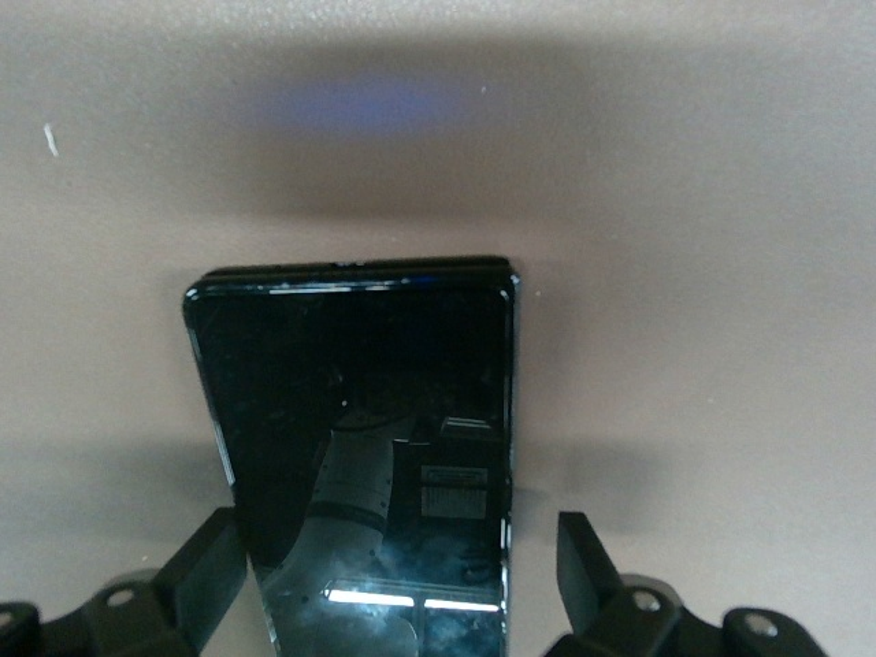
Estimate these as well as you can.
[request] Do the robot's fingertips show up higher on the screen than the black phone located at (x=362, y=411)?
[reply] No
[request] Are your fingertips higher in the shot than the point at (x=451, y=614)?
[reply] Yes
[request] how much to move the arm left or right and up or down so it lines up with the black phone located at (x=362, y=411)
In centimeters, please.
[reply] Left: 0.8 centimetres and up: 4.5 centimetres
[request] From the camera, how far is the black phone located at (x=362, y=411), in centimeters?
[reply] 12.4 centimetres
